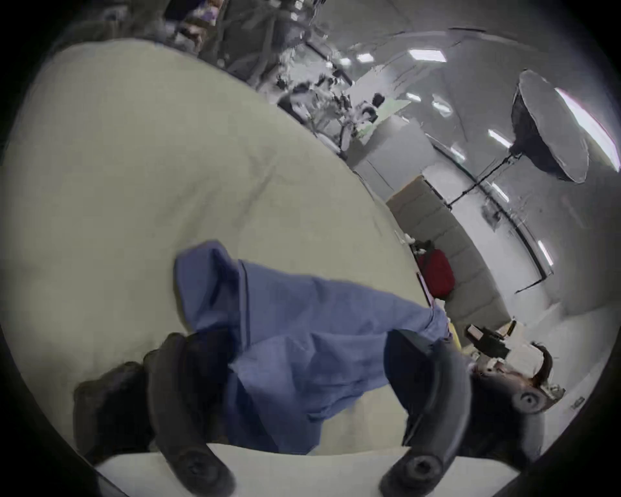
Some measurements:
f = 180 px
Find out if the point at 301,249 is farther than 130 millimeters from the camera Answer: Yes.
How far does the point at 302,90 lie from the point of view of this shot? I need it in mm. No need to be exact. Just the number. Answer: 2738
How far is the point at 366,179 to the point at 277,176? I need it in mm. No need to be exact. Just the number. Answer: 3349
